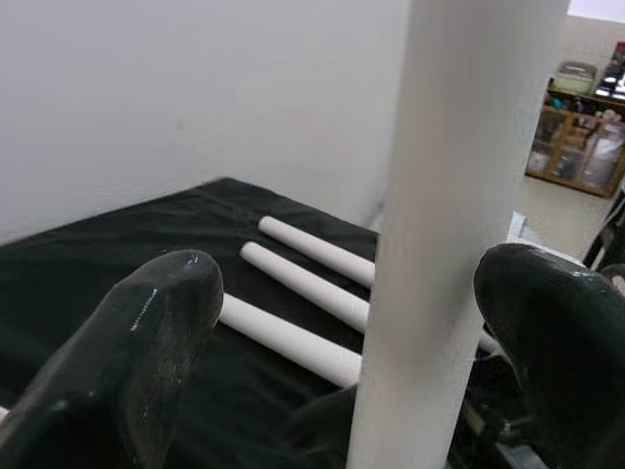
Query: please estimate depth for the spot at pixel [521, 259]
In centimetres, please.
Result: Around 8.5 cm.
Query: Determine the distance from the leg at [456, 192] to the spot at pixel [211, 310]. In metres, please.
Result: About 0.059 m.
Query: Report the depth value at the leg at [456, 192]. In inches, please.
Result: The depth is 3.7 in.
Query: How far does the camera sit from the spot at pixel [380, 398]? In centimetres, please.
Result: 11.8 cm or so.
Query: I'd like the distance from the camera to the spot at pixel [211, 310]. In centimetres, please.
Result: The camera is 9.4 cm from the spot at pixel [211, 310].
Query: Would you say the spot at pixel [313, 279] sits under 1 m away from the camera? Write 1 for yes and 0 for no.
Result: 1
